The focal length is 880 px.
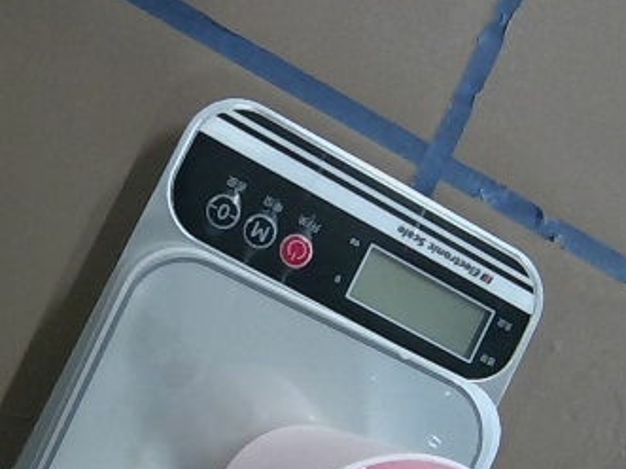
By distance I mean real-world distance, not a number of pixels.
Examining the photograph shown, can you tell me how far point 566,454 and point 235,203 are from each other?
0.173m

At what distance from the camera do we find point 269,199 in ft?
0.995

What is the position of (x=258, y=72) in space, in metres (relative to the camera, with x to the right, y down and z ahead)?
(-0.020, -0.059, 0.322)

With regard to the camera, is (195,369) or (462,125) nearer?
(195,369)

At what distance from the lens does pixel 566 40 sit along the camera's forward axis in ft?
1.182

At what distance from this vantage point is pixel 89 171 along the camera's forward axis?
0.995 feet

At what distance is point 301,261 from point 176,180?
0.169ft

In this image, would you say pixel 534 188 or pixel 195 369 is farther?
pixel 534 188

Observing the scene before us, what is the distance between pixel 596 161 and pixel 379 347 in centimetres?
12.4

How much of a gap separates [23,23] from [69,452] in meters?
0.146

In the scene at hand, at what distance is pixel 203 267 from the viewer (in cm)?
28.6

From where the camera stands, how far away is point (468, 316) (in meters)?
0.326

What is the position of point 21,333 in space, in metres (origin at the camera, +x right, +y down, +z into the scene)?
(-0.101, 0.034, 0.296)

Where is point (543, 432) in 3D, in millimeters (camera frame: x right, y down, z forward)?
(91, 79, 359)

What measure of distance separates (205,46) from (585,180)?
0.160m

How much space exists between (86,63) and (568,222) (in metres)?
0.196

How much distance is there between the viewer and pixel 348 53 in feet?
1.093

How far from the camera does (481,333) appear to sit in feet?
1.076

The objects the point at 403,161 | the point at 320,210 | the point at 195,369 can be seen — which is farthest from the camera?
the point at 403,161

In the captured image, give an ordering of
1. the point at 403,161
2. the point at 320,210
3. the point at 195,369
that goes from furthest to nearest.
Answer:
the point at 403,161 > the point at 320,210 > the point at 195,369

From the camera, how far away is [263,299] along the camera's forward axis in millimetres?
295

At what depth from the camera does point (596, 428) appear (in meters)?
0.366
